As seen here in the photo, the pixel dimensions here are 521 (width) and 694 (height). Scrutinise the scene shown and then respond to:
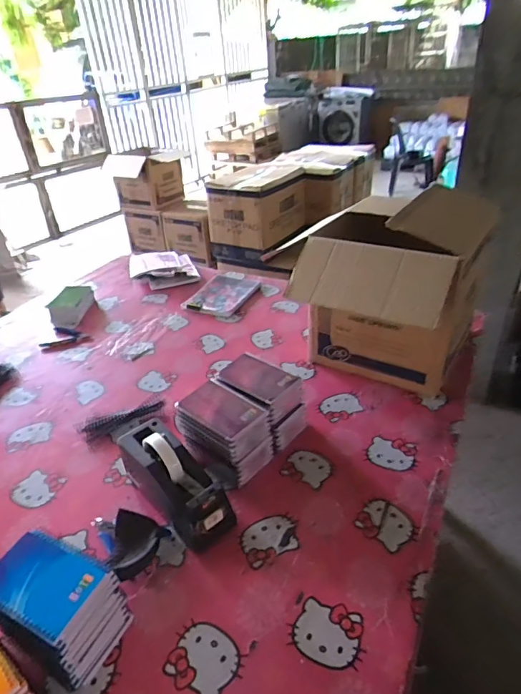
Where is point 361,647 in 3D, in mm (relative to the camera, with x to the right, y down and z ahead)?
(120, 357, 541)

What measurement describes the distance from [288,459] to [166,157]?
2194mm

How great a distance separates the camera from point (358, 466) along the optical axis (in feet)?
2.534

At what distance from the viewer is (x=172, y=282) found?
1.388 meters

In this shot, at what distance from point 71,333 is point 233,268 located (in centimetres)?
127.9

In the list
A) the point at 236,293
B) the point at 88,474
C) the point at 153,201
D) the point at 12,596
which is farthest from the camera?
the point at 153,201

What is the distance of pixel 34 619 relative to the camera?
1.589ft

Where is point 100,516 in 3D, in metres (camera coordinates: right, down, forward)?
(-0.247, 0.262, 0.703)

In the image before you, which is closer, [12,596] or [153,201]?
[12,596]

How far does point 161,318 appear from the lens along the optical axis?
1.210 metres

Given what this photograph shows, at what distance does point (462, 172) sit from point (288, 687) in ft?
5.471

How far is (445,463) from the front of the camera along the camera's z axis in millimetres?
761

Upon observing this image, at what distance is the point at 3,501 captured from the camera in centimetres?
74.0

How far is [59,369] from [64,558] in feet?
1.922

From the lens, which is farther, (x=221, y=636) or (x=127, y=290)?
(x=127, y=290)

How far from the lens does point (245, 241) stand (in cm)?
221.9

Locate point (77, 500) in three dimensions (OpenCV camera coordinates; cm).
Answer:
(-29.6, 24.8, 73.5)

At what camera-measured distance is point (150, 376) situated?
99.6 centimetres

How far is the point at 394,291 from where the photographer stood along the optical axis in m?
0.746

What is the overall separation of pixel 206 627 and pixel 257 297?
0.872 m

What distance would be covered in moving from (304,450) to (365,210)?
20.43 inches

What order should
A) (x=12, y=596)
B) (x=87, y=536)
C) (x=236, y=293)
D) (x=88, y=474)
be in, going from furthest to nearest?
(x=236, y=293) > (x=88, y=474) > (x=87, y=536) > (x=12, y=596)

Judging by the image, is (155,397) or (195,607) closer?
(195,607)
